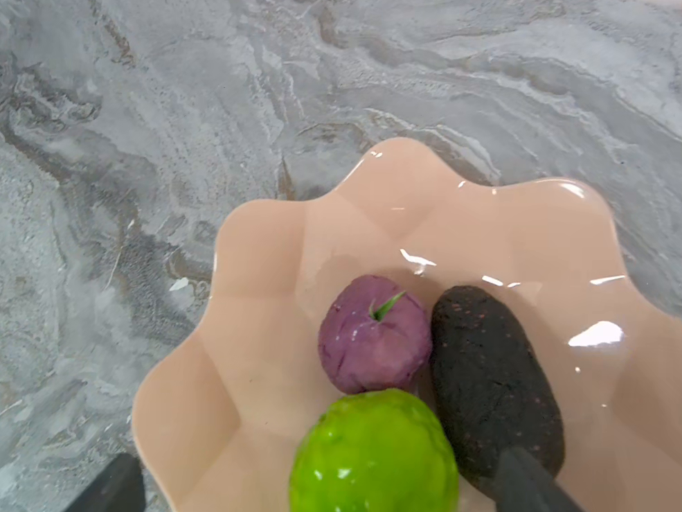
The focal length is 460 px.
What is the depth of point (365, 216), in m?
0.268
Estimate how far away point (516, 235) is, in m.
0.250
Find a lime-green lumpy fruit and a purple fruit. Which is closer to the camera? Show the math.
Lime-green lumpy fruit: pixel (373, 483), depth: about 16.6 cm
Purple fruit: pixel (373, 342), depth: about 21.6 cm
Comparison: 16.6 < 21.6
Closer to the camera: lime-green lumpy fruit
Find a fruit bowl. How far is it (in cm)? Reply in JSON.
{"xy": [660, 397], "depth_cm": 20.4}
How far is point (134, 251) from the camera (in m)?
0.322
